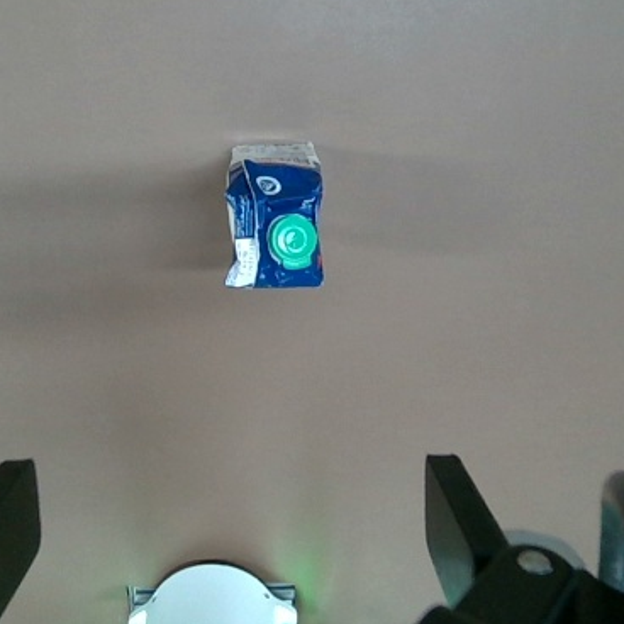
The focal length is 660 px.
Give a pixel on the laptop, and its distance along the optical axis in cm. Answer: I can't see the laptop here.
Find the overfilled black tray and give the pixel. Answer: I can't tell, because I don't see any overfilled black tray.
